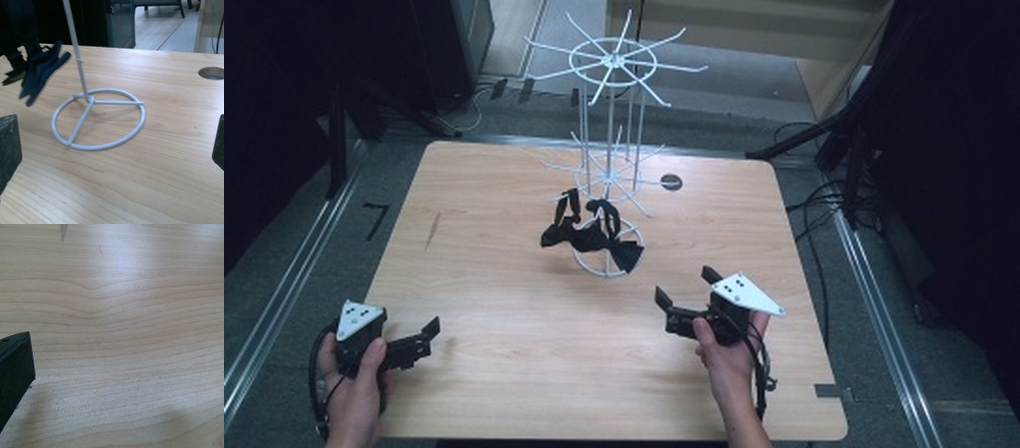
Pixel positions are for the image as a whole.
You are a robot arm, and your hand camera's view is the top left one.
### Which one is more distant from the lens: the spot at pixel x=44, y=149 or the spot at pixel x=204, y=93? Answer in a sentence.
It's the spot at pixel x=204, y=93.

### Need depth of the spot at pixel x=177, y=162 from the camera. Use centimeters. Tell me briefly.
Approximately 22.2 cm.

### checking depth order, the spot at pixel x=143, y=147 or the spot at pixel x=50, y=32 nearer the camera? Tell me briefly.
the spot at pixel x=143, y=147

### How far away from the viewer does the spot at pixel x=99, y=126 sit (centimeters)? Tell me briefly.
About 28.1 cm.

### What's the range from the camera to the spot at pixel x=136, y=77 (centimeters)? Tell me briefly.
About 38.0 cm.

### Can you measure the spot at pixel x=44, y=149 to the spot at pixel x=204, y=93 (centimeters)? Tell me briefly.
Close to 24.8 cm.

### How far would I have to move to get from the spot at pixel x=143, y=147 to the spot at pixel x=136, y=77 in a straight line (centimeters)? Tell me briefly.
Somewhere around 17.5 cm.

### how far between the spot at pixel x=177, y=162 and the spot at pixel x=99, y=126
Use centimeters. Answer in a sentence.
It's about 11.2 cm.

